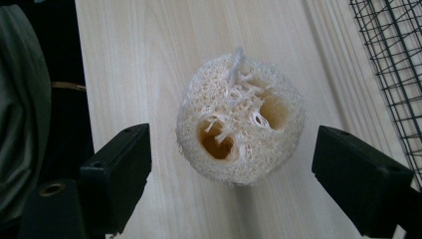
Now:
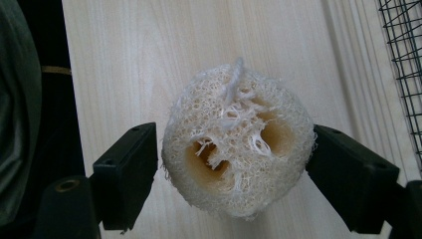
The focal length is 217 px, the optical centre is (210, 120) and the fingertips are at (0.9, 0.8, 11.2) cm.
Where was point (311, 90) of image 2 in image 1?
[302, 87]
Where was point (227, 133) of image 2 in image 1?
[231, 110]
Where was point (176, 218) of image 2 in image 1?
[184, 211]
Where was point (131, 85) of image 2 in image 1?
[140, 89]
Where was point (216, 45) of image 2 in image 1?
[216, 52]
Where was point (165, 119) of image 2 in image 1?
[172, 119]
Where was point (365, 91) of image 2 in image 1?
[350, 86]
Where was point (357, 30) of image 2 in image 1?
[338, 35]
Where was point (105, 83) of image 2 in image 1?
[115, 88]
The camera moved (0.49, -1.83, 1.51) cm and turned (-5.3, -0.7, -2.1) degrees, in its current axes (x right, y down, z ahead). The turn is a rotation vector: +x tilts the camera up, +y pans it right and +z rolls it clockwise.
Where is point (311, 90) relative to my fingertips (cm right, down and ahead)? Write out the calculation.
In image 1: (302, 87)
Lens distortion: small
Without the rotation = (302, 87) rotated by (5.3, 0.7, 2.1) degrees = (308, 69)
Disparity in y = 69 - 90 = -21 px
Pixels from centre = 69 - 120 = -51 px
Depth = (focal length · move down - pixels from centre · move ahead) / disparity = (217 · (-1.83) - (-51) · 1.51) / (-21) = (-397.11 - (-77.01)) / (-21) = -320.1 / (-21) = 15.2 cm
Right of the camera = (x - centre x) · depth / focal length = (311 - 210) · 15.2 / 217 = 7.1 cm
Down from the camera = (y - centre y) · depth / focal length = (90 - 120) · 15.2 / 217 = -2.1 cm
From the fingertips = (right, down, depth) - fingertips = (7.1, -2.1, 15.2) - (0.9, 0.8, 11.2) = (6.2, -2.9, 4.0) cm
Between the fingers? no
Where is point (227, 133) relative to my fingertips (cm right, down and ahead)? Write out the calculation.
In image 1: (231, 110)
Lens distortion: small
Without the rotation = (231, 110) rotated by (5.3, 0.7, 2.1) degrees = (235, 91)
Disparity in y = 91 - 133 = -42 px
Pixels from centre = 91 - 120 = -29 px
Depth = (focal length · move down - pixels from centre · move ahead) / disparity = (217 · (-1.83) - (-29) · 1.51) / (-42) = (-397.11 - (-43.79)) / (-42) = -353.32 / (-42) = 8.4 cm
Right of the camera = (x - centre x) · depth / focal length = (227 - 210) · 8.4 / 217 = 0.7 cm
Down from the camera = (y - centre y) · depth / focal length = (133 - 120) · 8.4 / 217 = 0.5 cm
From the fingertips = (right, down, depth) - fingertips = (0.7, 0.5, 8.4) - (0.9, 0.8, 11.2) = (-0.2, -0.3, -2.8) cm
Between the fingers? maybe
